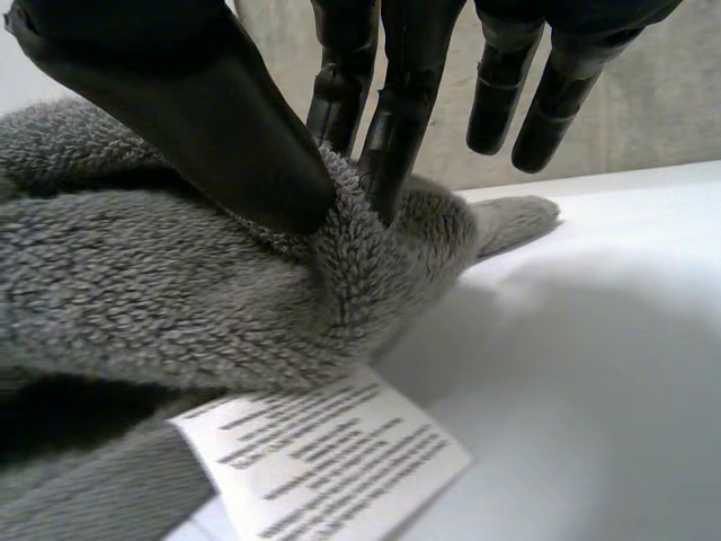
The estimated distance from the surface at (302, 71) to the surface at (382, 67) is 0.17 m.
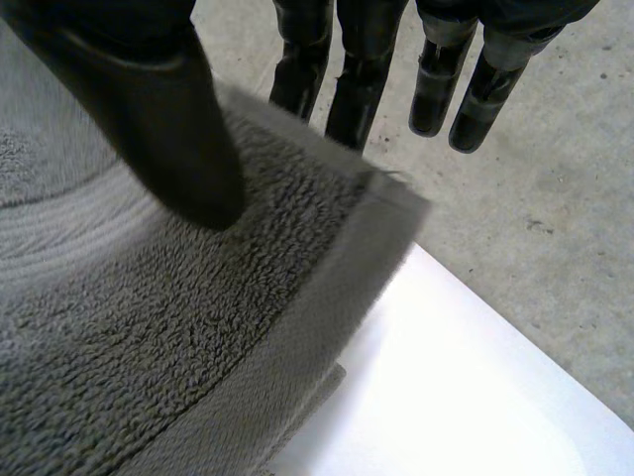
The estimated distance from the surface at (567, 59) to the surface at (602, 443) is 0.39 m.
